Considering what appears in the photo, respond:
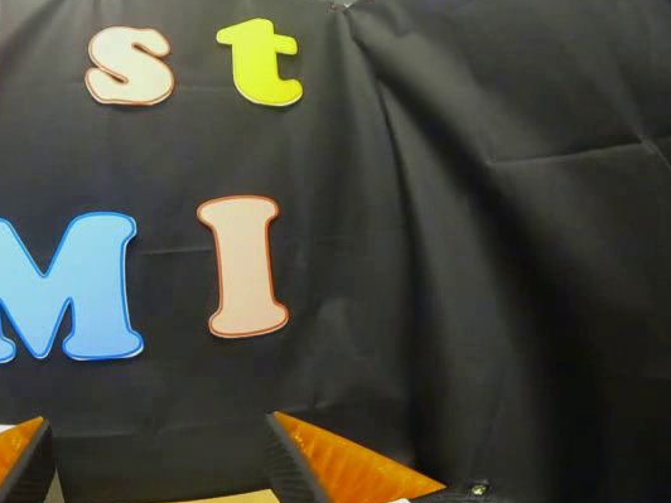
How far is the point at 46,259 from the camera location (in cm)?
54.3

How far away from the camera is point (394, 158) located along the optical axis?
0.892 meters

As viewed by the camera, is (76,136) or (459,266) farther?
(459,266)

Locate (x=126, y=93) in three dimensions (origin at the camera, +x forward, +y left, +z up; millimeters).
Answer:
(646, 372, 355)

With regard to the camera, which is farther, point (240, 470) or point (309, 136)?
point (309, 136)

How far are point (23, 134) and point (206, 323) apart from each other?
0.522 m

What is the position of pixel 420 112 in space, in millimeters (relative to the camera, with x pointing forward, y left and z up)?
(839, -213, 329)

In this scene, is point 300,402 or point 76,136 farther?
point 300,402

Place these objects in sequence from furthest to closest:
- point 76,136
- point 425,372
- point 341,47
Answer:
point 341,47 → point 425,372 → point 76,136

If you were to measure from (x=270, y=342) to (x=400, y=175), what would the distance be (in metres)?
0.484

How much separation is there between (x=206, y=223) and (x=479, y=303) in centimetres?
55.1

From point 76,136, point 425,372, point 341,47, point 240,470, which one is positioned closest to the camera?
point 76,136

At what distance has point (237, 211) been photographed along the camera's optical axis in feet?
2.473

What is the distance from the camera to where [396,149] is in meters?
0.889

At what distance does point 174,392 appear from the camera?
0.644 meters

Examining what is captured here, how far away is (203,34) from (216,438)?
3.178ft

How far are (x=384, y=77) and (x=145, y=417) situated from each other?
3.198 ft

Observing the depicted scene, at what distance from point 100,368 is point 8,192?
392mm

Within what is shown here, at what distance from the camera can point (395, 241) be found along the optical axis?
871 millimetres

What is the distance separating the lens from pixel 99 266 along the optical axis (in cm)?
60.1

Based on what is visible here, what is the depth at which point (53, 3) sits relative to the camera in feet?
1.810

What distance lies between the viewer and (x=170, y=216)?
683 mm

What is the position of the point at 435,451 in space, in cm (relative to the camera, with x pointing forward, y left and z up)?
(74.5, -25.9, -45.0)
